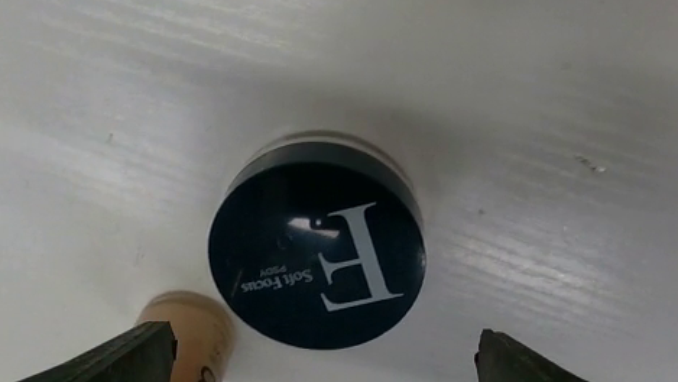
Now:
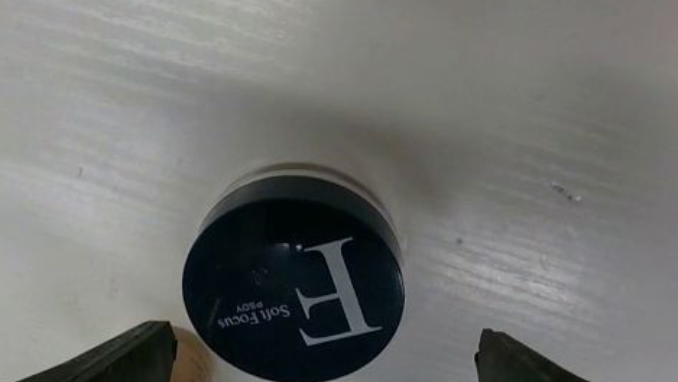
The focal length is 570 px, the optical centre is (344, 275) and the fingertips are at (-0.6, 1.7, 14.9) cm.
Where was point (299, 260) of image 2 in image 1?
[322, 224]
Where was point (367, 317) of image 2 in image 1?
[389, 283]
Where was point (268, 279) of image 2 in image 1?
[291, 244]
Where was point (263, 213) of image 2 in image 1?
[286, 181]
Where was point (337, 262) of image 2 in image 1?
[360, 228]
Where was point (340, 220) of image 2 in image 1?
[364, 185]
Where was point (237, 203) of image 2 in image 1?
[264, 167]
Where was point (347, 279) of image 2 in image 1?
[370, 245]
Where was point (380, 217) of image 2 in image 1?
[403, 185]
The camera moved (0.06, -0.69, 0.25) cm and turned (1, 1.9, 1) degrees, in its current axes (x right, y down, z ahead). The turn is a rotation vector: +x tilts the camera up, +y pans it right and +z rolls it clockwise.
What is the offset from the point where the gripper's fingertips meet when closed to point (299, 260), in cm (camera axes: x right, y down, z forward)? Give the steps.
In image 1: (322, 224)
Lens distortion: small
Corrected for the turn = (322, 224) rotated by (-1, -1.9, -1) degrees = (302, 234)
Disparity in y = 234 - 260 = -26 px
Pixels from centre = 234 - 275 = -41 px
Depth = (focal length · move down - pixels from centre · move ahead) / disparity = (570 · (-0.69) - (-41) · 0.25) / (-26) = (-393.3 - (-10.25)) / (-26) = -383.05 / (-26) = 14.7 cm
Right of the camera = (x - centre x) · depth / focal length = (299 - 344) · 14.7 / 570 = -1.2 cm
Down from the camera = (y - centre y) · depth / focal length = (260 - 275) · 14.7 / 570 = -0.4 cm
Offset = (right, down, depth) - fingertips = (-1.2, -0.4, 14.7) - (-0.6, 1.7, 14.9) = (-0.6, -2.1, -0.2) cm
If I closed now, would that point be between the fingertips? maybe
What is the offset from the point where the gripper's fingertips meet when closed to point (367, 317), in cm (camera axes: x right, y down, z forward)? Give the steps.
In image 1: (389, 283)
Lens distortion: small
Corrected for the turn = (389, 283) rotated by (-1, -1.9, -1) degrees = (370, 292)
Disparity in y = 292 - 317 = -25 px
Pixels from centre = 292 - 275 = 17 px
Depth = (focal length · move down - pixels from centre · move ahead) / disparity = (570 · (-0.69) - 17 · 0.25) / (-25) = (-393.3 - 4.25) / (-25) = -397.55 / (-25) = 15.9 cm
Right of the camera = (x - centre x) · depth / focal length = (367 - 344) · 15.9 / 570 = 0.6 cm
Down from the camera = (y - centre y) · depth / focal length = (317 - 275) · 15.9 / 570 = 1.2 cm
Offset = (right, down, depth) - fingertips = (0.6, 1.2, 15.9) - (-0.6, 1.7, 14.9) = (1.2, -0.5, 1.0) cm
If I closed now, would that point be between the fingertips? maybe
